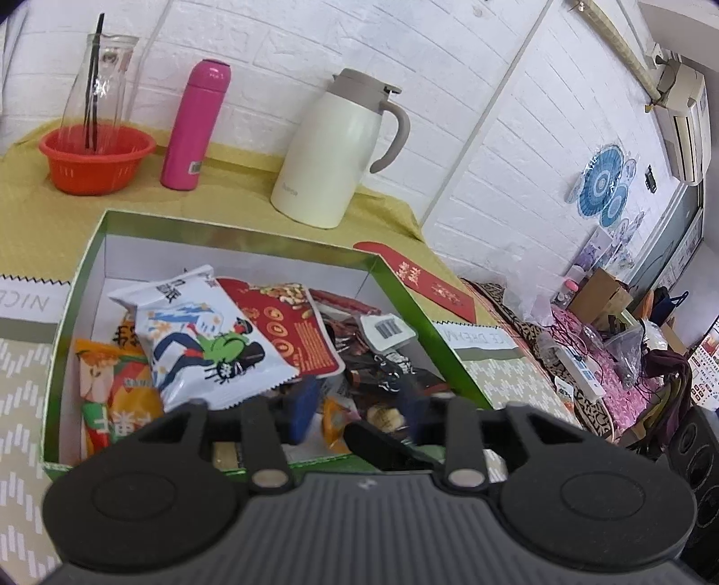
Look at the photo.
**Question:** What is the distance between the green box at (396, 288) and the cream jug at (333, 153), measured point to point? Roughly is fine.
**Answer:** 265 millimetres

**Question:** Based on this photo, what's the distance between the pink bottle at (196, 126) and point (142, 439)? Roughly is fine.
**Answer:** 464 millimetres

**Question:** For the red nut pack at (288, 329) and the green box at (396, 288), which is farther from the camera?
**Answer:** the green box

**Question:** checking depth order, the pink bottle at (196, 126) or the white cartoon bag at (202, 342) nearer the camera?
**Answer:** the white cartoon bag

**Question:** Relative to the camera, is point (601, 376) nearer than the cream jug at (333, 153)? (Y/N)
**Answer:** N

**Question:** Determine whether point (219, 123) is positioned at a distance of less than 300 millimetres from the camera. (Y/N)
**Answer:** N

